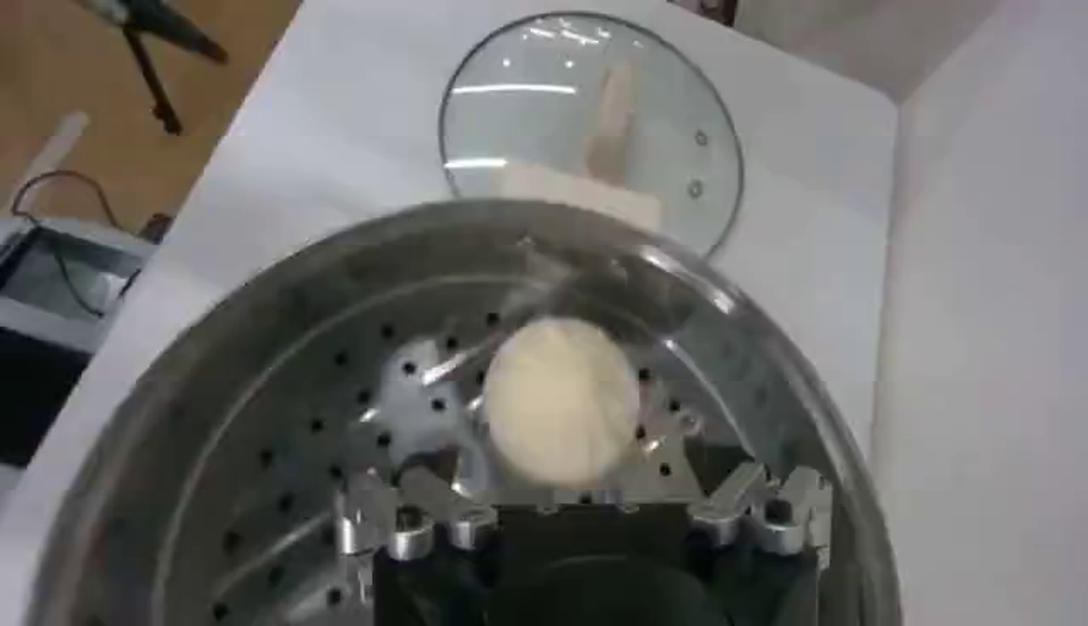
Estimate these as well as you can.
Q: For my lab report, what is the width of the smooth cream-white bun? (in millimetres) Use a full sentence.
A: In reality, the smooth cream-white bun is 69 mm wide.
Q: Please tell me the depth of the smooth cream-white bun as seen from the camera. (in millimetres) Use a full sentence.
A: The smooth cream-white bun is at a depth of 238 mm.
